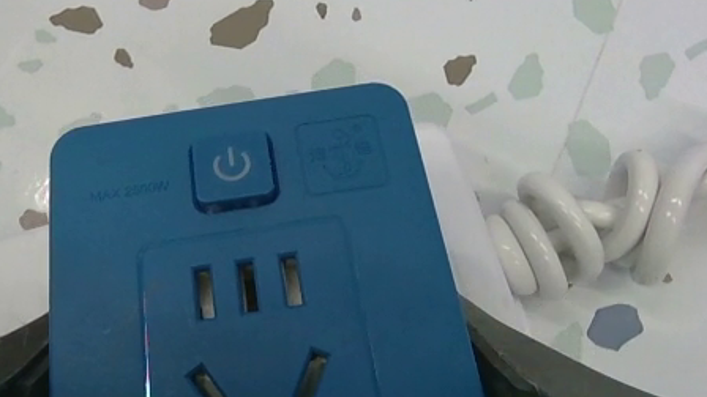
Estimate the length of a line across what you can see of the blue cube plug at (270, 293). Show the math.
Physical size ≈ 5.9 cm
Endpoints: (50, 327), (448, 267)
Size in pixels = sqrt((448 - 50)^2 + (327 - 267)^2) = 402 px
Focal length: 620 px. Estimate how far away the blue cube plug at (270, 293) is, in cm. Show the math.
Distance from the camera = focal length * physical size / size in pixels = 620 * 5.9 / 402 = 9.1 cm
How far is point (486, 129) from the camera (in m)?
0.186
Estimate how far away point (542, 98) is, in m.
0.187
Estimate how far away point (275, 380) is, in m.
0.087
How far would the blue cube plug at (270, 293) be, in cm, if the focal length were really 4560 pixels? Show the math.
Distance from the camera = focal length * physical size / size in pixels = 4560 * 5.9 / 402 = 66.9 cm
